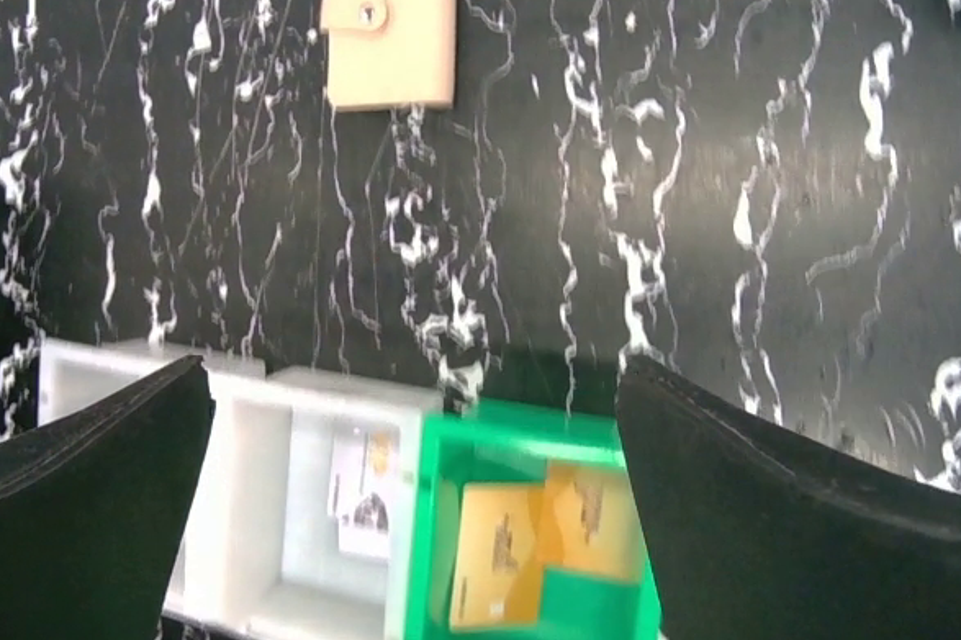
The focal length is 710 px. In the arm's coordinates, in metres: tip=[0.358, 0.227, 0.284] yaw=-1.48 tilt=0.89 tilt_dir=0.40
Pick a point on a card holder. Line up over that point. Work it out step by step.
Card holder: at (392, 10)
Where the gripper would land: (575, 296)
Error right in the image ≈ -0.099 m
Error up in the image ≈ 0.161 m
Image right, in the arm's axes = (cos(yaw), sin(yaw)) = (cos(-1.48), sin(-1.48)) = (0.091, -0.996)
Image up, in the arm's axes = (-sin(yaw), cos(yaw)) = (0.996, 0.091)
Move = error right · image right + error up · image up = -0.099 · (0.091, -0.996) + 0.161 · (0.996, 0.091) = (0.151, 0.113) m
Target = tip + move = (0.358, 0.227) + (0.151, 0.113) = (0.509, 0.340) m
Distance to move = √(0.151² + 0.113²) = 0.189 m
Already lined up (within 0.02 m)? 0.189 ≥ 0.02, so no
